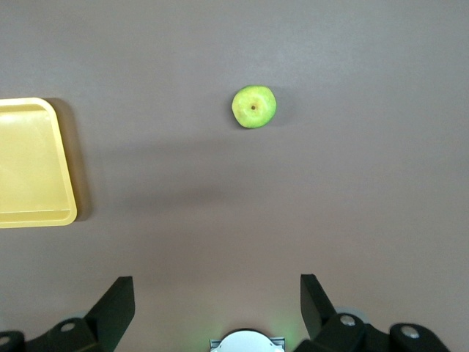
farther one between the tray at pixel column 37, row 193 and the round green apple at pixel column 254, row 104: the tray
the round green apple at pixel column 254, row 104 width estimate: 77 millimeters
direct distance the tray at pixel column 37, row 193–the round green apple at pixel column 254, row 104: 507 millimeters
